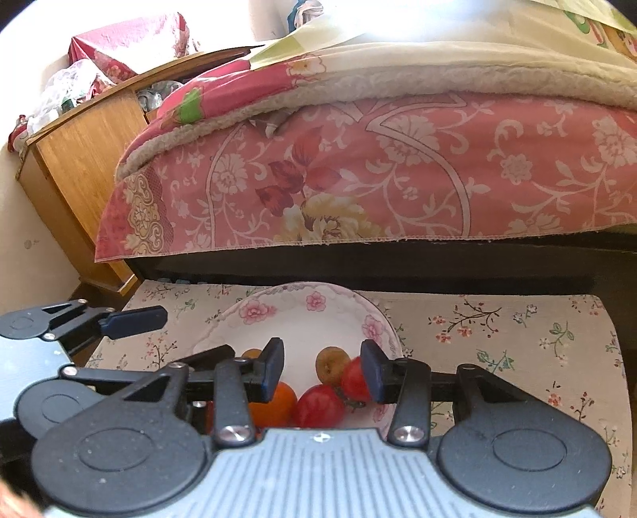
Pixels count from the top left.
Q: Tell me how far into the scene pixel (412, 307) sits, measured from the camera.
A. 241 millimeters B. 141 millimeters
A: A. 241 millimeters
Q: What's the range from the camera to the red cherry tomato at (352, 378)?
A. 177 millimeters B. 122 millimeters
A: A. 177 millimeters
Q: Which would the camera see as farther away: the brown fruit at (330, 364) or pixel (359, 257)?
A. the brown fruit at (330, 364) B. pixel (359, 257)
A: B. pixel (359, 257)
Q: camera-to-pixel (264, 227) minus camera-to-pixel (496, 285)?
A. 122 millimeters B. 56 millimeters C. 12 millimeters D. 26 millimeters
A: B. 56 millimeters
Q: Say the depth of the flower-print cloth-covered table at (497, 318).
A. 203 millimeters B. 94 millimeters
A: A. 203 millimeters
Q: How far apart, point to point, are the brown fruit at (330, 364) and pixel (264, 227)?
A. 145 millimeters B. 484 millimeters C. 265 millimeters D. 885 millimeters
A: A. 145 millimeters
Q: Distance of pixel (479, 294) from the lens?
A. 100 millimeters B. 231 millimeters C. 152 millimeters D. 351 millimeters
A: B. 231 millimeters
